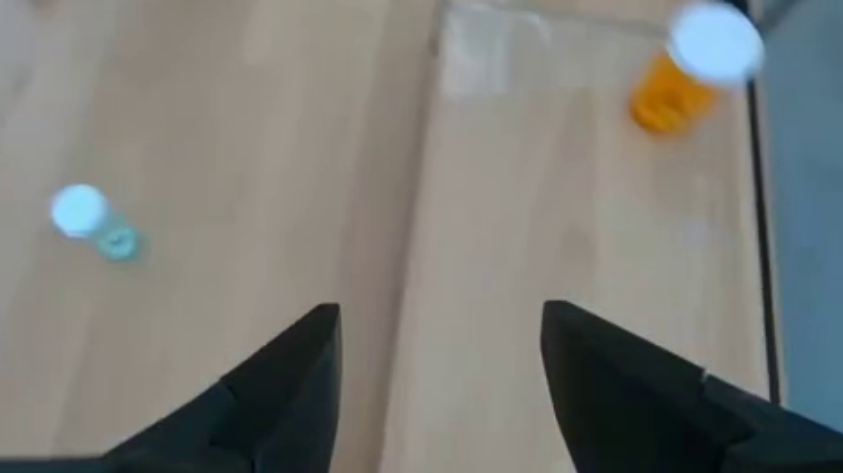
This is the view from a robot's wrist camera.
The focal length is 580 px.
the small bottle @ (85, 218) side relative to gripper (left/right):
left
